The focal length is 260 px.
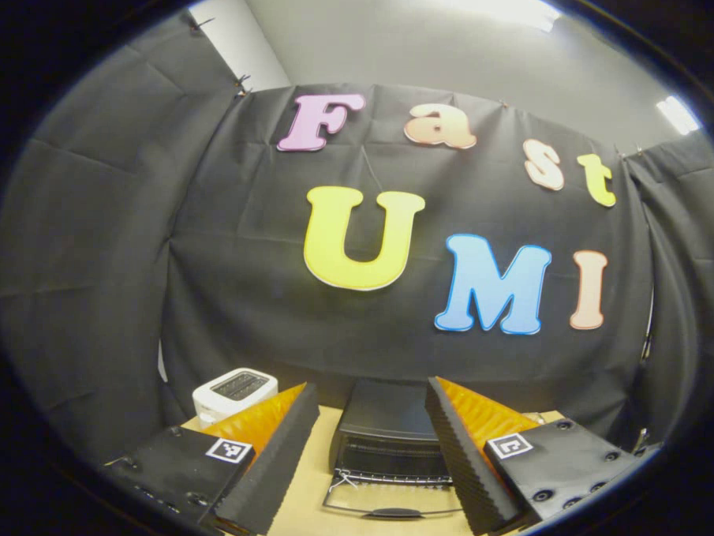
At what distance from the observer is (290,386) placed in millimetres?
712

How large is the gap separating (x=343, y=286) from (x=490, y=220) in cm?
50.1

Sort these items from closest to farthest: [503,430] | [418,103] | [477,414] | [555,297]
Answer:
1. [503,430]
2. [477,414]
3. [555,297]
4. [418,103]

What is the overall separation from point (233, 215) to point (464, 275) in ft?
2.49

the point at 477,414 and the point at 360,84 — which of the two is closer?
the point at 477,414

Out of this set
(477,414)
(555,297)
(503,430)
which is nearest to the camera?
(503,430)

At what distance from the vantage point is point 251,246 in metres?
0.75

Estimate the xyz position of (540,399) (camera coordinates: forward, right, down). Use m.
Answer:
(0.585, 0.635, 0.520)

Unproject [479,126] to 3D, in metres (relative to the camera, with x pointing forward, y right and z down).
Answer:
(0.721, 0.448, -0.602)

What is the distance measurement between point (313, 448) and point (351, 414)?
220 mm

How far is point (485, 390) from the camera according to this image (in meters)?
0.62

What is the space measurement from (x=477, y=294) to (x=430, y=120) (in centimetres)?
71.1

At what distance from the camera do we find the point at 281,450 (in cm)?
7.8

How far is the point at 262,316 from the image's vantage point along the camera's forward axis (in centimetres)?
72.4

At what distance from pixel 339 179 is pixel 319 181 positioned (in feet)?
0.22

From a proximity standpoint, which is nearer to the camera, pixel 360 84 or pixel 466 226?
pixel 466 226

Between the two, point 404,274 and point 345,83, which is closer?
point 404,274

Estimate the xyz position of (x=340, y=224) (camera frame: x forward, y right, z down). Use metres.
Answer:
(0.735, -0.049, -0.146)

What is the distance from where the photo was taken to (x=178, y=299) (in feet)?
2.38

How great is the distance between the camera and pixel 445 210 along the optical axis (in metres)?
0.71

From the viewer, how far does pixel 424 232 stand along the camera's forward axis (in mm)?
710

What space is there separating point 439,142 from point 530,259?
1.754 feet

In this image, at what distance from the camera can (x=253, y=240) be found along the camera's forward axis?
74.9 cm
